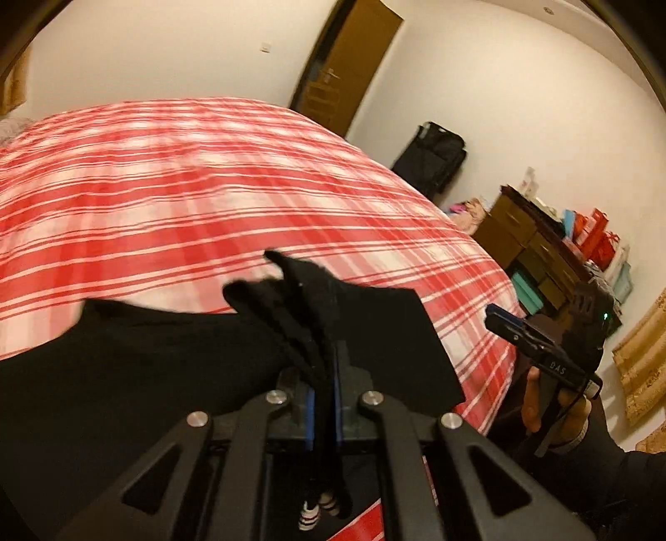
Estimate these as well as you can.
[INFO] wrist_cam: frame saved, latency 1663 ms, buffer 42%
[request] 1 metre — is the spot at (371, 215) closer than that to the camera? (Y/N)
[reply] Y
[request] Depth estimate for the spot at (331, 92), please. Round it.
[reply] 1.92 metres
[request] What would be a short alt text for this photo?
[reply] Gripper lifting black cloth in a bedroom
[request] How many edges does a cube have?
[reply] 12 edges
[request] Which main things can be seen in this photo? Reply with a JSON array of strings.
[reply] ["bed", "plaid sheet", "black cloth", "gripper", "door", "black bag", "wooden dresser", "curtain", "hand"]
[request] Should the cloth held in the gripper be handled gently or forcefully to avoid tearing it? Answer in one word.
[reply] Gently
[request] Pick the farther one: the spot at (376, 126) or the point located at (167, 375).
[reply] the spot at (376, 126)
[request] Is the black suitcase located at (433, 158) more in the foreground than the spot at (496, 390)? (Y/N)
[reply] N
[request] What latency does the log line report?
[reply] The log line reports a latency of 1663 ms.
